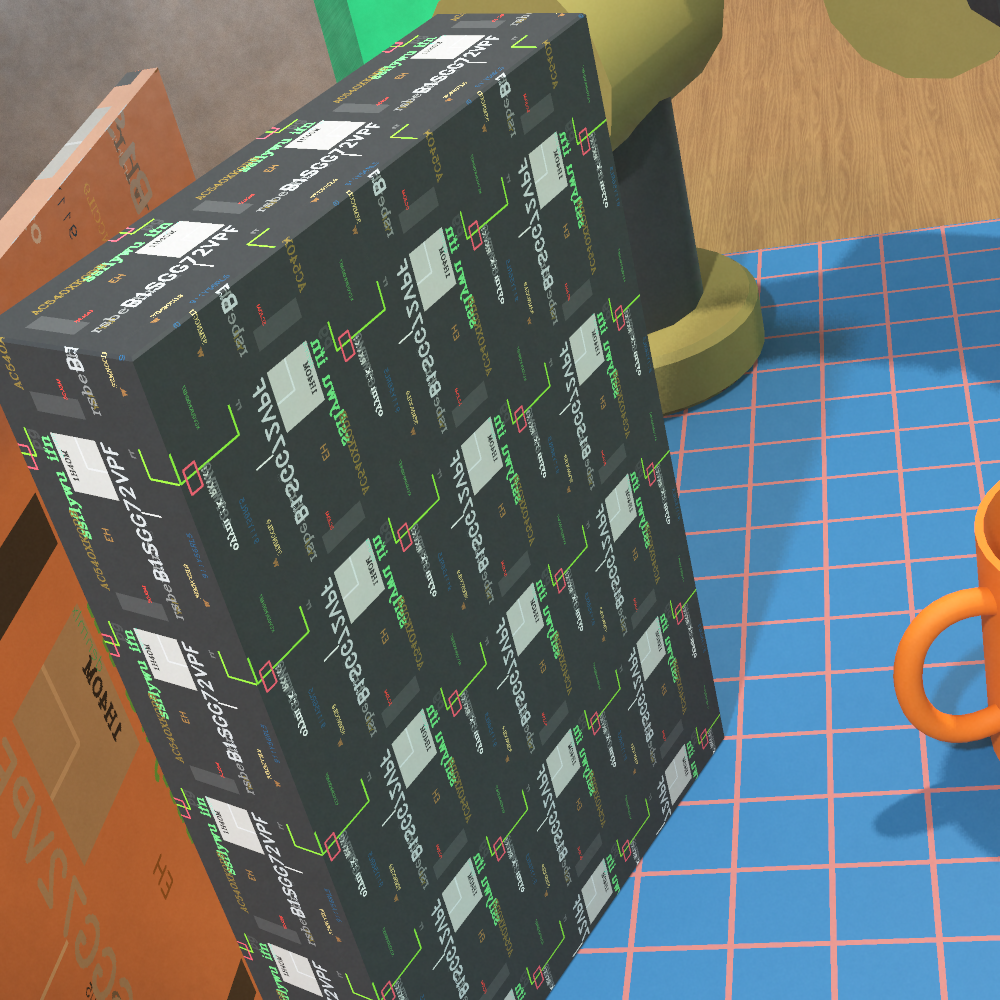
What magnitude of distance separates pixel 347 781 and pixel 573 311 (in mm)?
162

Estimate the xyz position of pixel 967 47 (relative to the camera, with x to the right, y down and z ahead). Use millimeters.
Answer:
(220, -213, 802)

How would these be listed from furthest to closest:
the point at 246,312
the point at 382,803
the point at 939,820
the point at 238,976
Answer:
the point at 238,976, the point at 939,820, the point at 382,803, the point at 246,312

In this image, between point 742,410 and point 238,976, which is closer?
point 742,410

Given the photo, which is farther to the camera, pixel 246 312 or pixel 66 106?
pixel 66 106

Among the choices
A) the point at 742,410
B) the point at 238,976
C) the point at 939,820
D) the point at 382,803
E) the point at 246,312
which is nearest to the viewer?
the point at 246,312

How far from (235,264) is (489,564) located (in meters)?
0.140

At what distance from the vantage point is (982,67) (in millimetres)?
2699

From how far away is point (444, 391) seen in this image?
0.479 metres

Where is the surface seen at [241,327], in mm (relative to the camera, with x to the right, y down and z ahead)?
(-62, -41, 407)

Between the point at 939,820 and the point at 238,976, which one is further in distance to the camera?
the point at 238,976

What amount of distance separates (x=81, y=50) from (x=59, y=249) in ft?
3.639

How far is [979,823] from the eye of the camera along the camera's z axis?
1.983ft

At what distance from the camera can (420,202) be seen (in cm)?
45.7

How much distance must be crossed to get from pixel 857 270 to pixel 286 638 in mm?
603

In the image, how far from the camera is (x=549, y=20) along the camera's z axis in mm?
509

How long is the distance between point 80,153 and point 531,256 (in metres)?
0.480

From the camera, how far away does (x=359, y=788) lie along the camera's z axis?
474 millimetres

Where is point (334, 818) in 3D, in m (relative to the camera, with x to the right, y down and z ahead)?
(-0.045, 0.087, 0.467)

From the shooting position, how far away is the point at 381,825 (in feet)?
1.594

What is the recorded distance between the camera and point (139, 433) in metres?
0.395

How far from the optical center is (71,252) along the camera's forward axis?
0.879 meters

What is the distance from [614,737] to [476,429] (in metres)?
0.150
